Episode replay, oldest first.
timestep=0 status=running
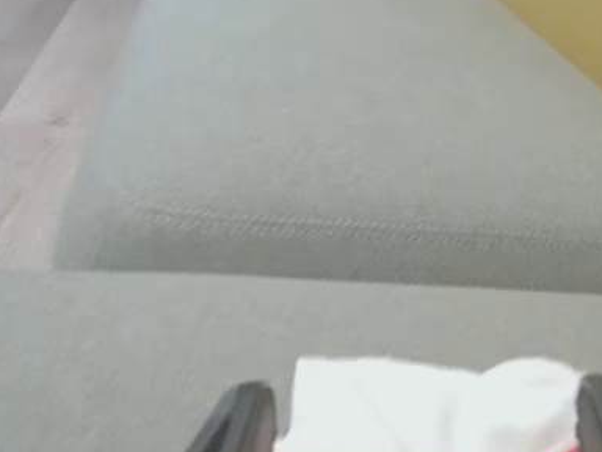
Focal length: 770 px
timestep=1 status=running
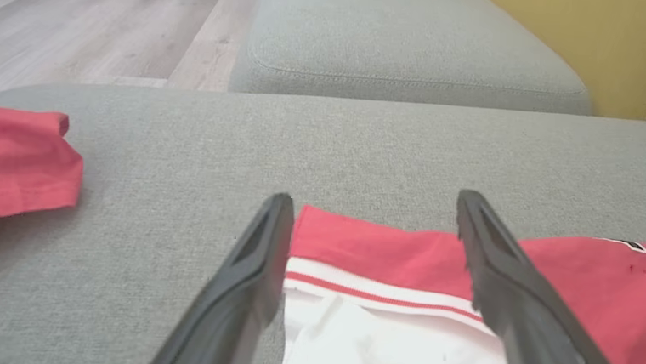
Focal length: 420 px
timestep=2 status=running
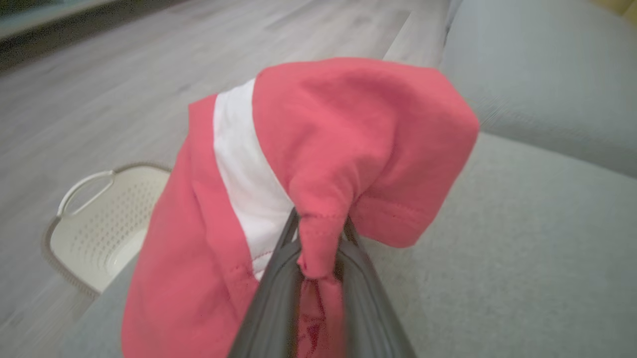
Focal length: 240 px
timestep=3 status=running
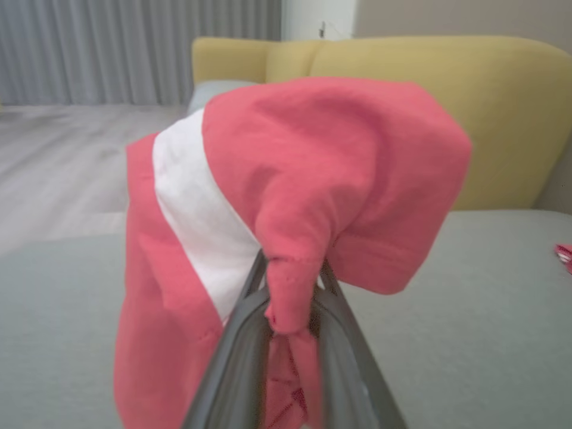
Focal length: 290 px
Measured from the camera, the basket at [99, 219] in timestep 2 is 49.0 centimetres away.
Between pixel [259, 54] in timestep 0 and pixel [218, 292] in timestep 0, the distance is 42.6 centimetres.
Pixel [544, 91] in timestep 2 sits 35.9 centimetres from the camera.
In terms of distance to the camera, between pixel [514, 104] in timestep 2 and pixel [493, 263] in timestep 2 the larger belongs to pixel [514, 104] in timestep 2.
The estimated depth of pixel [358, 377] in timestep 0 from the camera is 28.7 centimetres.
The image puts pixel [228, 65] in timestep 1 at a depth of 138.4 centimetres.
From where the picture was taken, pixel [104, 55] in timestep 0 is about 192.6 centimetres away.
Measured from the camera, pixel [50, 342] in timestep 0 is 33.5 centimetres away.
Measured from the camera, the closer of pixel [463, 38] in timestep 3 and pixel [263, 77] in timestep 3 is pixel [463, 38] in timestep 3.
